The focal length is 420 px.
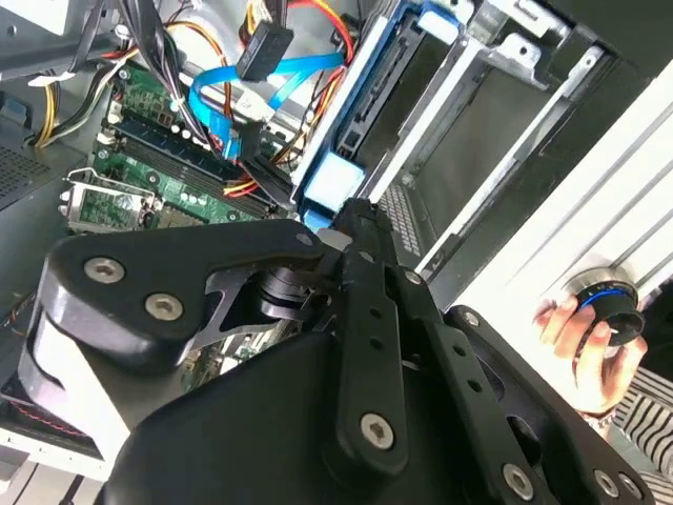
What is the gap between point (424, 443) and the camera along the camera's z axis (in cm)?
7.3

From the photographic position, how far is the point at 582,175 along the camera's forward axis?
36.7cm

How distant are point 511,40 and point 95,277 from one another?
0.178m

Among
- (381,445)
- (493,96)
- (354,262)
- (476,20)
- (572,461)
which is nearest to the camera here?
(381,445)

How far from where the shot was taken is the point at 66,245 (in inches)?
2.81

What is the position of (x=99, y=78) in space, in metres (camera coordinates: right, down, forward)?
(-0.179, -0.131, 0.314)

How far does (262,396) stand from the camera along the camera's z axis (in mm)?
67

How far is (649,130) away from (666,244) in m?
0.125

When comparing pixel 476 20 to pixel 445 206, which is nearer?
pixel 476 20

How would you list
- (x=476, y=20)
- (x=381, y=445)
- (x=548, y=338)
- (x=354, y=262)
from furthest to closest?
(x=548, y=338)
(x=476, y=20)
(x=354, y=262)
(x=381, y=445)

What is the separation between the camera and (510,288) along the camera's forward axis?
433 millimetres

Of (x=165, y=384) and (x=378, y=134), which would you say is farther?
(x=378, y=134)

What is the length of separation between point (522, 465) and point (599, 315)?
38.8 centimetres

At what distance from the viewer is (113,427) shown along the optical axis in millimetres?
62

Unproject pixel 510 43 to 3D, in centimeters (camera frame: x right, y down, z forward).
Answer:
(7.3, -8.6, 17.1)

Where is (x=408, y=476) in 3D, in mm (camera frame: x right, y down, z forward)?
(12, 36, 66)

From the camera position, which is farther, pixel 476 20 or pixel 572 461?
pixel 476 20

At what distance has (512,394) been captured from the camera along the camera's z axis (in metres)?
0.103

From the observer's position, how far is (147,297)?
71 millimetres

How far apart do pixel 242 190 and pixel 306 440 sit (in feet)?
0.814

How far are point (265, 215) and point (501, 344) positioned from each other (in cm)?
28.0

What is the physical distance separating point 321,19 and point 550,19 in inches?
7.72

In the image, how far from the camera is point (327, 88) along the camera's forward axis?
0.265 metres
